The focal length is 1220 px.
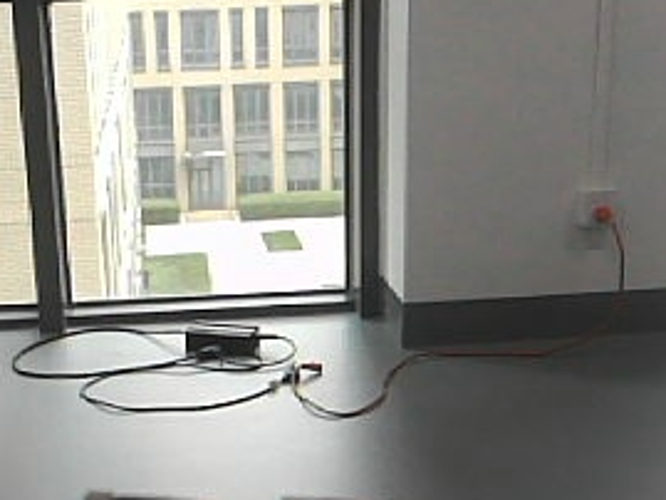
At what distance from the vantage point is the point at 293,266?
9.768 ft

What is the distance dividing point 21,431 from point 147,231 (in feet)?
2.435

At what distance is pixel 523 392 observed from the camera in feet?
8.115

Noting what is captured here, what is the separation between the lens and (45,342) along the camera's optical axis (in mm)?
2771

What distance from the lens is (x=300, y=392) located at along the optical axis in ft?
8.088

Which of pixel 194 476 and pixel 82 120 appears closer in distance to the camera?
pixel 194 476

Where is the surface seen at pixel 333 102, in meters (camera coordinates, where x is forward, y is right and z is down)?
(2.888, -0.001, -0.345)

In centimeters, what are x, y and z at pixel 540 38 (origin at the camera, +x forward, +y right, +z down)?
(262.8, 42.8, -43.9)

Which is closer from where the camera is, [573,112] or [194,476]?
[194,476]

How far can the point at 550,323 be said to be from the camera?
2761 millimetres

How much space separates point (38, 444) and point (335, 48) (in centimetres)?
117.5

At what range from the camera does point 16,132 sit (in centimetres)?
276.7

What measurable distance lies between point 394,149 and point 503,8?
0.368m

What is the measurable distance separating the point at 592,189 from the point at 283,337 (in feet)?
2.428

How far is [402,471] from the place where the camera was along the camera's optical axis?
6.962ft

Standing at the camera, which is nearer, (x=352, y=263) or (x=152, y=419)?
(x=152, y=419)

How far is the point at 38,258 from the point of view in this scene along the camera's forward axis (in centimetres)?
278.7
